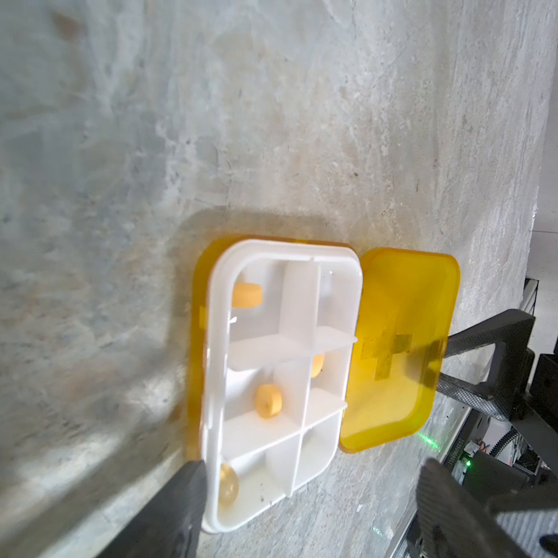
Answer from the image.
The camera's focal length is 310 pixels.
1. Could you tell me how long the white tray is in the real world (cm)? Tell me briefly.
It measures roughly 9.5 cm.
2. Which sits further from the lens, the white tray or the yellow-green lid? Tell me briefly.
The yellow-green lid is further away.
